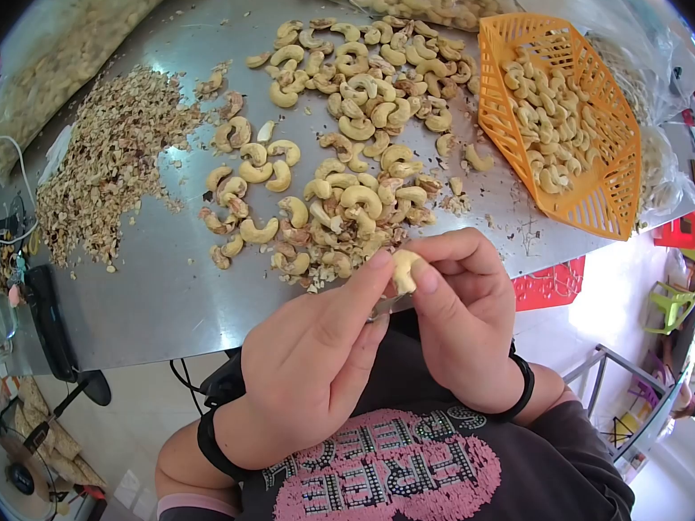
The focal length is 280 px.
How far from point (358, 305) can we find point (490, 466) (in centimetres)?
16.4

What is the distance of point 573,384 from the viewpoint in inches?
43.17

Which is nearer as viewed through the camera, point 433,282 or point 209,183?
point 433,282

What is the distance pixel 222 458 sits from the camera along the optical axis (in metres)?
0.155

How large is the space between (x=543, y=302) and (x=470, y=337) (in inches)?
20.49

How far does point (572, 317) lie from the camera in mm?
1116

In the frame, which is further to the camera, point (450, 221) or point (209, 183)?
point (450, 221)

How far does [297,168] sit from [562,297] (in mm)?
614

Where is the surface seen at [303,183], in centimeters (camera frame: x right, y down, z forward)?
(-3.4, -6.0, 20.5)

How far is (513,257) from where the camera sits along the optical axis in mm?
230

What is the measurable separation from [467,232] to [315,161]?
5.08 inches

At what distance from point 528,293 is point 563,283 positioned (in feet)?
0.354

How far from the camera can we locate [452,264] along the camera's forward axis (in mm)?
150

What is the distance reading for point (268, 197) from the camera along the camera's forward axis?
207 mm

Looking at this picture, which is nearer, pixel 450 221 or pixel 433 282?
pixel 433 282

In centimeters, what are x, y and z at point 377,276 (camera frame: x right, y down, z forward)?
(1.2, 0.6, 11.1)

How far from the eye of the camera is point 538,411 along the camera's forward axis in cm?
18.6

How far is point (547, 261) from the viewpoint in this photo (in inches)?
9.21

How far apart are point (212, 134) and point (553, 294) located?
66.1 centimetres

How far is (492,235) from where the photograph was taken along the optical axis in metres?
0.225

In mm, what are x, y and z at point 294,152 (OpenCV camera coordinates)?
(-41, -83, 198)

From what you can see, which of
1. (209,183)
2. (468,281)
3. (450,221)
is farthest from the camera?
(450,221)

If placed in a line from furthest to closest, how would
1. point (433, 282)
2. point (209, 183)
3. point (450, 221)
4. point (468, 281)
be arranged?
point (450, 221) → point (209, 183) → point (468, 281) → point (433, 282)
